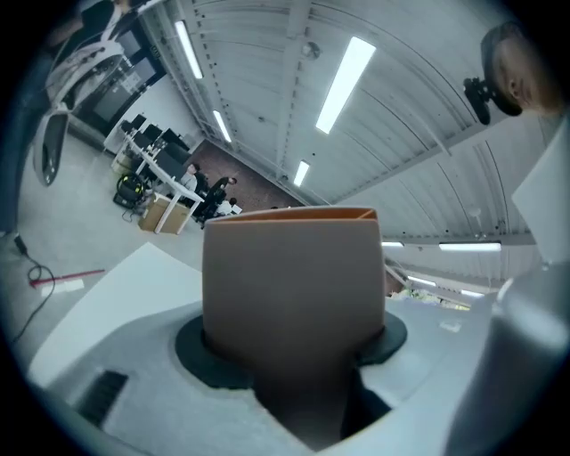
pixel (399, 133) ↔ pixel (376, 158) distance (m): 0.6
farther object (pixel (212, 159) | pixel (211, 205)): pixel (212, 159)
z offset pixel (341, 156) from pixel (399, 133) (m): 1.1
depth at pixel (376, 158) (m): 1.8
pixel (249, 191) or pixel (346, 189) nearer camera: pixel (346, 189)
